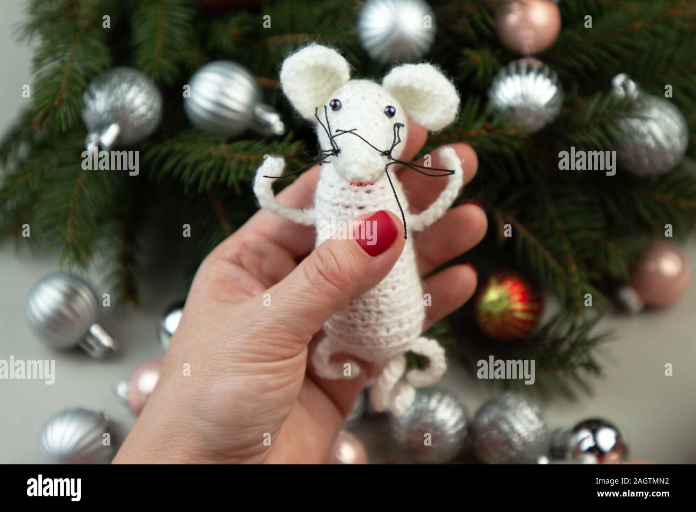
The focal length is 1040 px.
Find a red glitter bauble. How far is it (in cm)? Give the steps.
Location: (508, 306)
Edge pixels: (506, 340), (510, 271)
Apparent size = sqrt((510 - 506)^2 + (340 - 271)^2) = 69 px
Real size ≈ 3.2 cm
Depth = focal length * real size / apparent size = 1040 * 3.2 / 69 = 48.2 cm
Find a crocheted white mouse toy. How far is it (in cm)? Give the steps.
Location: (368, 189)
Edge pixels: (338, 53), (393, 412)
Apparent size = sqrt((393 - 338)^2 + (412 - 53)^2) = 363 px
Real size ≈ 13.4 cm
Depth = focal length * real size / apparent size = 1040 * 13.4 / 363 = 38.4 cm
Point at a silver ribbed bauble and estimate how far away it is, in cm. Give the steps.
Location: (649, 132)
Edge pixels: (623, 73), (663, 172)
Apparent size = sqrt((663 - 623)^2 + (172 - 73)^2) = 107 px
Real size ≈ 4.7 cm
Depth = focal length * real size / apparent size = 1040 * 4.7 / 107 = 45.7 cm
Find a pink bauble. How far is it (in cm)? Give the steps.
Location: (662, 275)
Edge pixels: (649, 305), (674, 245)
Apparent size = sqrt((674 - 649)^2 + (305 - 245)^2) = 65 px
Real size ≈ 3.2 cm
Depth = focal length * real size / apparent size = 1040 * 3.2 / 65 = 51.2 cm
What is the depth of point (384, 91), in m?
0.378
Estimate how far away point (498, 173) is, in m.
0.485
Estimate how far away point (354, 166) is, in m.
0.356
